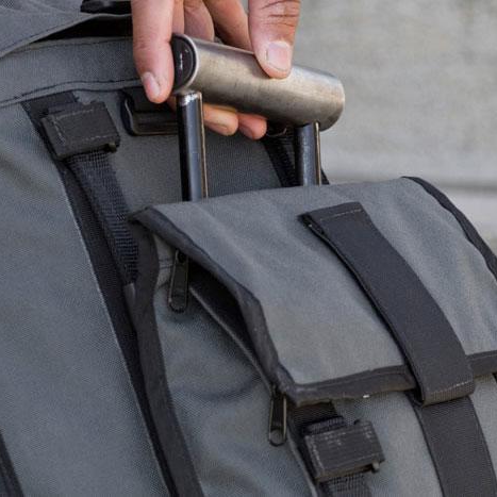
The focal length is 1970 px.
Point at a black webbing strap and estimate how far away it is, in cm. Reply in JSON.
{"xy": [398, 302], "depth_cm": 129.4}
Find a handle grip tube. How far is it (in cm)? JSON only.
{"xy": [254, 84], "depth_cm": 134.0}
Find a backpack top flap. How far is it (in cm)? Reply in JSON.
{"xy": [348, 313], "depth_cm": 125.3}
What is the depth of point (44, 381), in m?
1.217
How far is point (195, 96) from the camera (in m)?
1.298
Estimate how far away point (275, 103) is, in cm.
136.5
